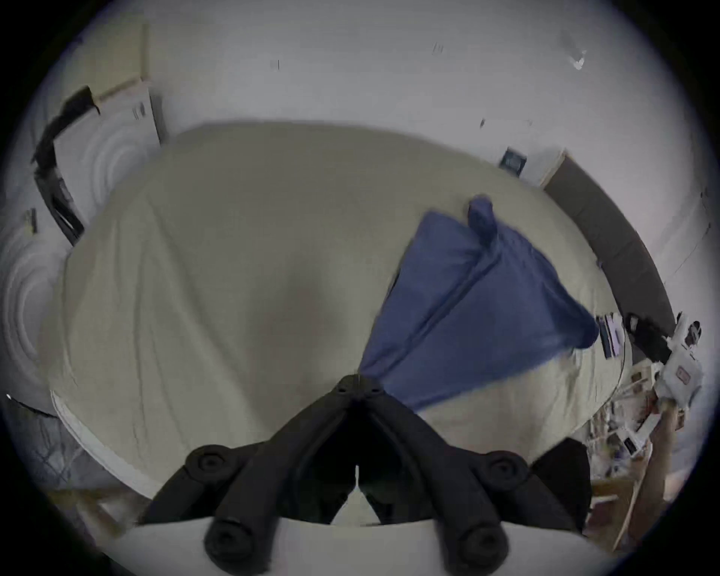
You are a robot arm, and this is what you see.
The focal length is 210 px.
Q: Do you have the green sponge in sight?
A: Nope.
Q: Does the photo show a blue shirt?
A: Yep.
